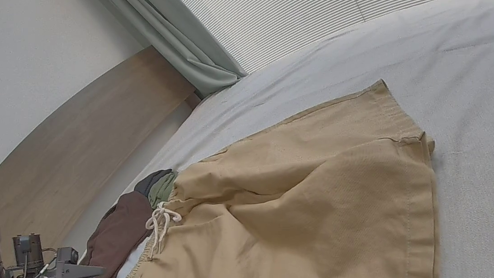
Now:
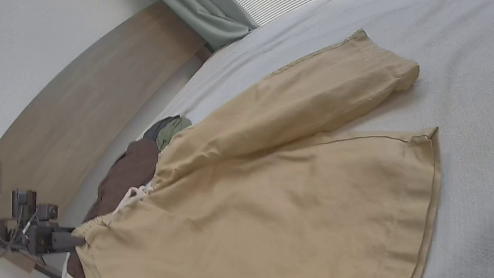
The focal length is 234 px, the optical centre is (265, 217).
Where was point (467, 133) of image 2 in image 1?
[479, 221]
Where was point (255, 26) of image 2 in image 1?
[243, 75]
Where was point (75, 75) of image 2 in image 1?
[65, 119]
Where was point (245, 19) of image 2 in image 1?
[234, 68]
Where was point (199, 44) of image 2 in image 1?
[189, 91]
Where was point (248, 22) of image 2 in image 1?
[236, 71]
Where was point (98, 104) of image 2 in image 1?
[87, 150]
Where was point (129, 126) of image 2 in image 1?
[118, 173]
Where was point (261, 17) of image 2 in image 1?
[249, 66]
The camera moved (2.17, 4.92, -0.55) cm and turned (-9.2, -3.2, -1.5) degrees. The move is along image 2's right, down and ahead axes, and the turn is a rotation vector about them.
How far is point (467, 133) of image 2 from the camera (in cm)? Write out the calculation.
Match in image 1: (479, 221)
Lens distortion: too large to triangulate
Estimated depth ≈ 13.8 cm
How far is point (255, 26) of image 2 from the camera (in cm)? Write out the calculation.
Match in image 1: (243, 75)
Lens distortion: too large to triangulate
Estimated depth ≈ 106.5 cm
